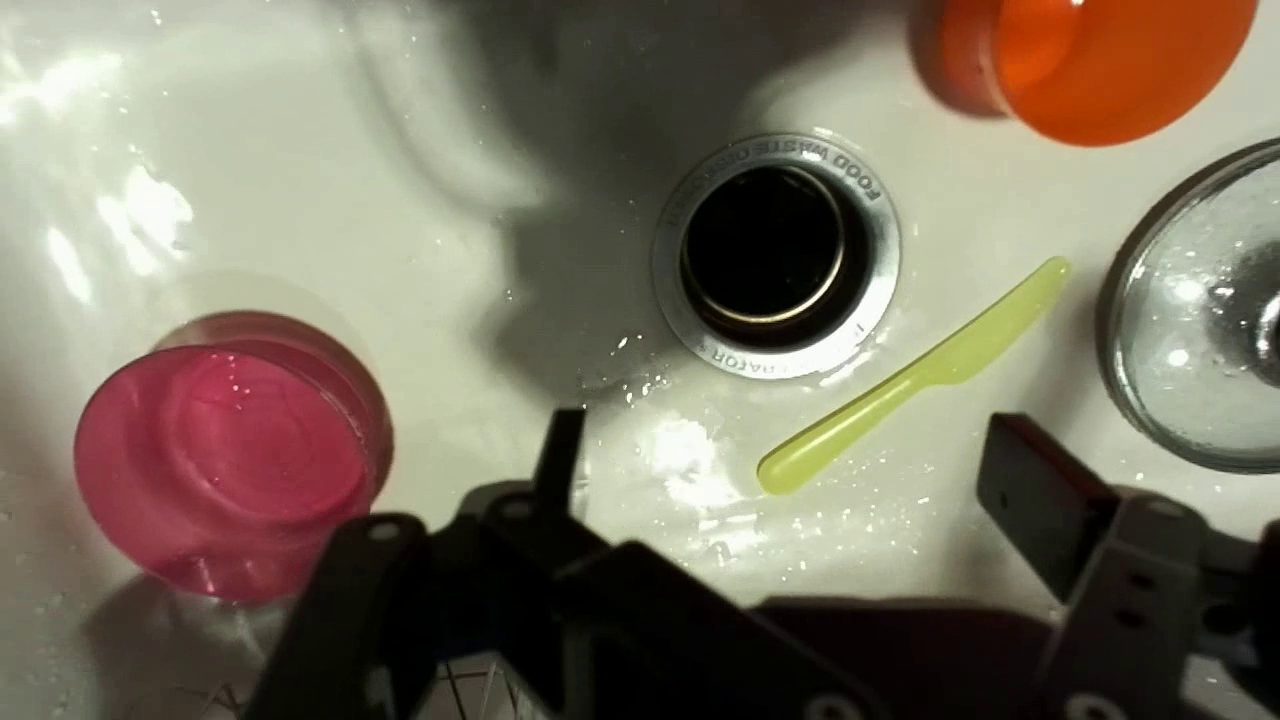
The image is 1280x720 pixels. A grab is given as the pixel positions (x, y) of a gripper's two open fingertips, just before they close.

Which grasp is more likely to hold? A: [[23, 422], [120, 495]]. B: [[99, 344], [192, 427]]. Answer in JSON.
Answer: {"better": "B", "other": "finger_hits_object"}

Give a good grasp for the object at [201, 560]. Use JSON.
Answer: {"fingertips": [[79, 402], [207, 399]]}

